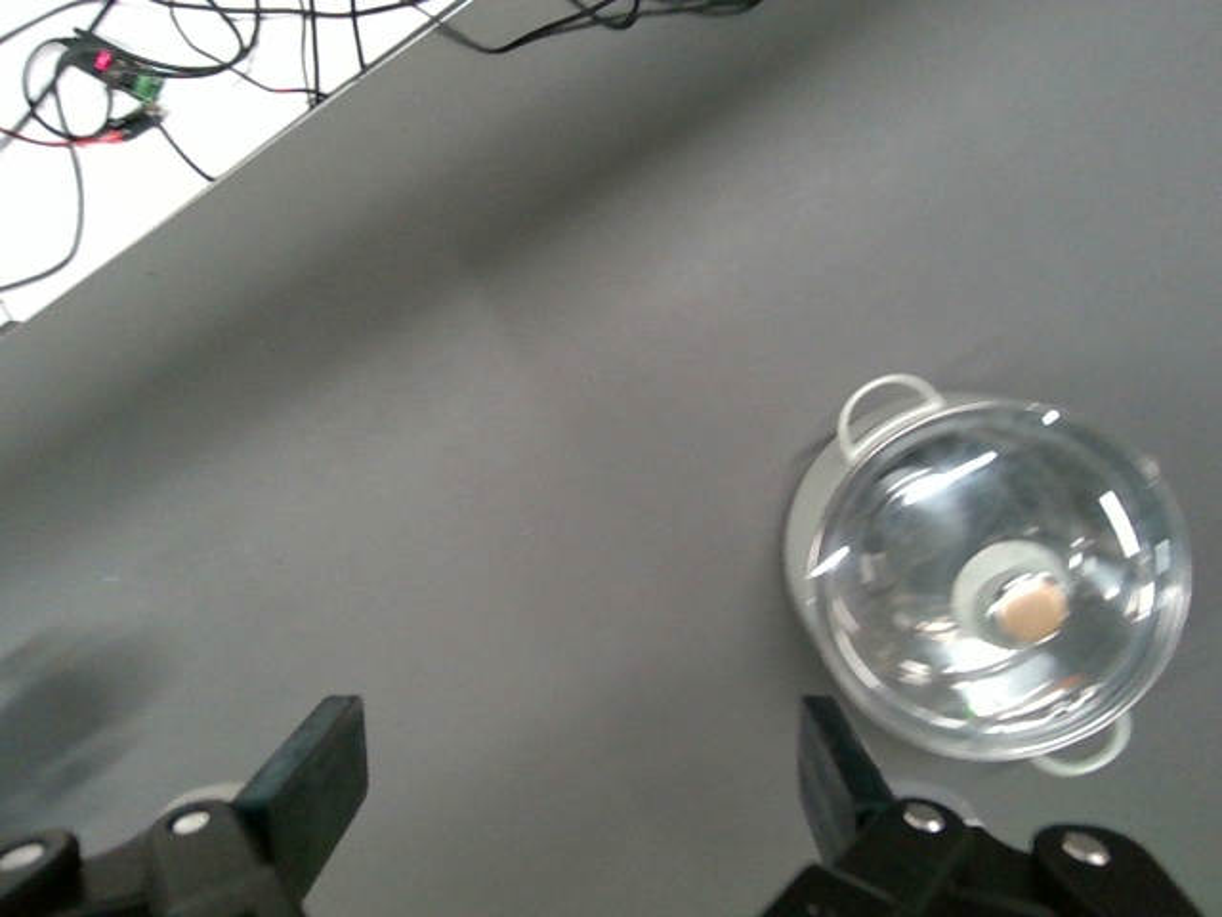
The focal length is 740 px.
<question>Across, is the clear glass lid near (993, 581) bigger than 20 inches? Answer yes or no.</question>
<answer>no</answer>
